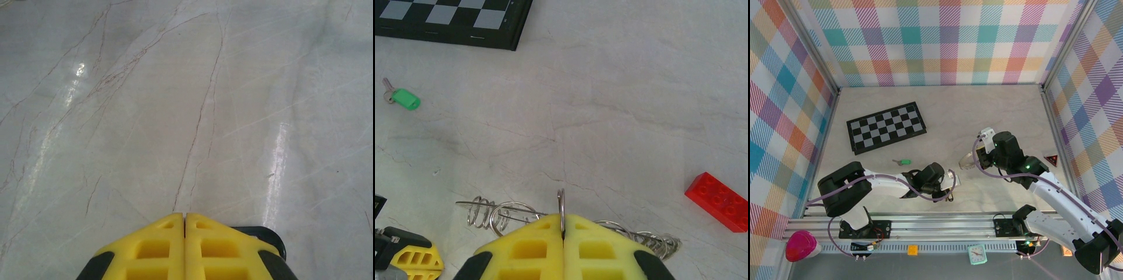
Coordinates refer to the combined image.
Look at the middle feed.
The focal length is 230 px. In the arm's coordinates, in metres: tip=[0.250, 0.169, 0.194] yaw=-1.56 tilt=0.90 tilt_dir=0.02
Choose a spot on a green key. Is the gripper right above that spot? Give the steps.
Green key: pixel (404, 98)
Spot straight below the gripper: (563, 241)
Offset right in the image: about -0.235 m
Offset up in the image: about 0.196 m
Image right, in the arm's axes = (cos(yaw), sin(yaw)) = (cos(-1.56), sin(-1.56)) = (0.011, -1.000)
Image up, in the arm's axes = (-sin(yaw), cos(yaw)) = (1.000, 0.011)
Move = offset right * image right + offset up * image up = -0.235 * (0.011, -1.000) + 0.196 * (1.000, 0.011) = (0.193, 0.237) m
New position = tip + move = (0.250, 0.169) + (0.193, 0.237) = (0.443, 0.406) m
Length of the move = sqrt(0.193^2 + 0.237^2) = 0.306 m
Lined up (within 0.02 m)? 0.306 >= 0.02, so no
